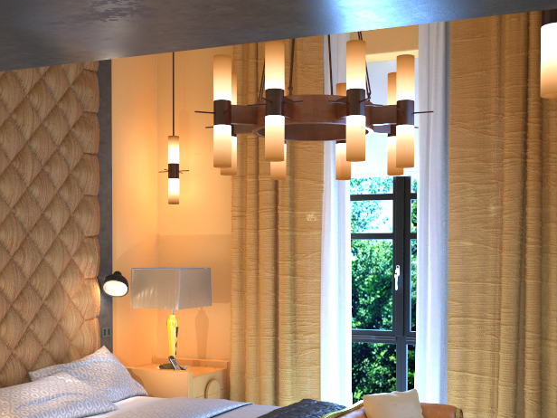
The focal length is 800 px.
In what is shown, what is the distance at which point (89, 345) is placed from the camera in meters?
5.61

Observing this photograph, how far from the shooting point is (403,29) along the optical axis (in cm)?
591

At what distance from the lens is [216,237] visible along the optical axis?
21.1 feet

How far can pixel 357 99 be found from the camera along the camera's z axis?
11.9 ft

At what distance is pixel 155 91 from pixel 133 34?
4588 mm

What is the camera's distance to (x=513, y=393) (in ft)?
17.2

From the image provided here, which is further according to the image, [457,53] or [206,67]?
[206,67]

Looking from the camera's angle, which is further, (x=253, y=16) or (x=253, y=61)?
(x=253, y=61)

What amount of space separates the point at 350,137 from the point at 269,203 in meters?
2.44

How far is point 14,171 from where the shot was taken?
5.02 metres

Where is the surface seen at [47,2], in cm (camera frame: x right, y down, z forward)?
(-54, -48, 193)

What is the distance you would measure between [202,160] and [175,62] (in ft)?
2.76

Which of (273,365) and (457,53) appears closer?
(457,53)

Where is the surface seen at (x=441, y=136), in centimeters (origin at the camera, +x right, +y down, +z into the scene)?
(113, -50, 561)

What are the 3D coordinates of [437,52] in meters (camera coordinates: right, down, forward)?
(1.10, -1.08, 5.67)

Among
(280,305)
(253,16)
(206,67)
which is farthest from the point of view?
(206,67)

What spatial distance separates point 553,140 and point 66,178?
10.7ft

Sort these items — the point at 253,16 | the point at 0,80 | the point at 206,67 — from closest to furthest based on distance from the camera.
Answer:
the point at 253,16 < the point at 0,80 < the point at 206,67

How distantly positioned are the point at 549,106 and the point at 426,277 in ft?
4.61

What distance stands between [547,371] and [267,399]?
80.0 inches

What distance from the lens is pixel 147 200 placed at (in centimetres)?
655

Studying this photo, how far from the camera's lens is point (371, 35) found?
6.01 meters

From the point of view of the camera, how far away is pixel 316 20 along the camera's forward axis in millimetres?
2058
